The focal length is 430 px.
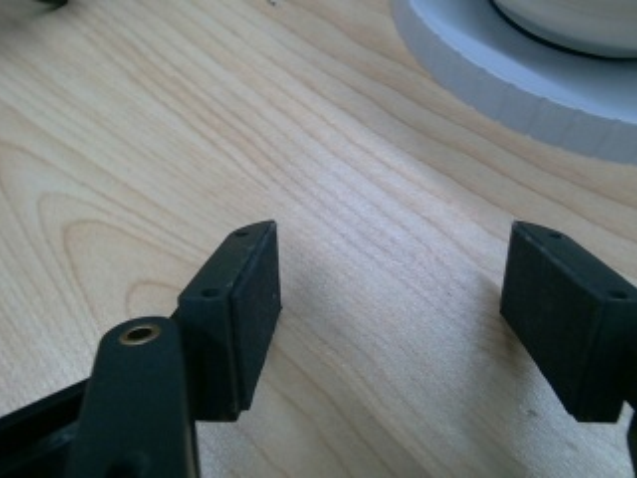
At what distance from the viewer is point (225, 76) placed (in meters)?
0.152

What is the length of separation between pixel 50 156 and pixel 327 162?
0.283ft

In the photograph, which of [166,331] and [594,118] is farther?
[594,118]

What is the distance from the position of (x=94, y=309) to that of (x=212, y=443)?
0.151ft

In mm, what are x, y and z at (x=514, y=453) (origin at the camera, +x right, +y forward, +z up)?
(41, 87, -45)

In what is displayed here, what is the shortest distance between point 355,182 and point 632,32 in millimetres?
79

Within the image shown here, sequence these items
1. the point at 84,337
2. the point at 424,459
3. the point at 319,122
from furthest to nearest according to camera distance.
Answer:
the point at 319,122 → the point at 84,337 → the point at 424,459

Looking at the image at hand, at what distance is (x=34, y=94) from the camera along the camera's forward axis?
0.511ft

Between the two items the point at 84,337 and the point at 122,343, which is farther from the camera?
the point at 84,337

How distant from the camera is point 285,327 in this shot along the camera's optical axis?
0.106m

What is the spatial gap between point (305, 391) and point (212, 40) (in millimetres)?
130

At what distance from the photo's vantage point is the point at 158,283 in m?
0.116

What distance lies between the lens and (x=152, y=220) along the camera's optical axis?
0.126 m

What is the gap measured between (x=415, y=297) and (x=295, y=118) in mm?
70

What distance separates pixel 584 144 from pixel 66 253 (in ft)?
0.487

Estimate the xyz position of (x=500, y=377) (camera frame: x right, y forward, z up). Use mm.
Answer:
(42, 95, -32)

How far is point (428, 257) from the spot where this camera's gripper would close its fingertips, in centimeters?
1.0

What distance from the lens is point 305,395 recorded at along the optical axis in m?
0.098

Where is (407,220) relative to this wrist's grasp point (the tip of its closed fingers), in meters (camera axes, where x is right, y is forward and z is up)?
(0.005, 0.006, 0.012)

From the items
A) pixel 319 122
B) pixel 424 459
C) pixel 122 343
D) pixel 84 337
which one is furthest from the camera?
pixel 319 122

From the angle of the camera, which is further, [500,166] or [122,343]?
[500,166]

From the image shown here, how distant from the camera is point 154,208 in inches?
5.02

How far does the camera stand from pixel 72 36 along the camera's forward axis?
0.171 m

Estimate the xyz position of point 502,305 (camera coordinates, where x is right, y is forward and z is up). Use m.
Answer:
(0.045, 0.102, -0.016)

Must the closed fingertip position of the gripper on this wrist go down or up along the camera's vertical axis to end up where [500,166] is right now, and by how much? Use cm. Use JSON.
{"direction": "up", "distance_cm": 2.8}

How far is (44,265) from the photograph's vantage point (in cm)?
12.2

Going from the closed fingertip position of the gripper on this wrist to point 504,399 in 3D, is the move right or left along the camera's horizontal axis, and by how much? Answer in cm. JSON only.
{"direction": "right", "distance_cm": 2.2}
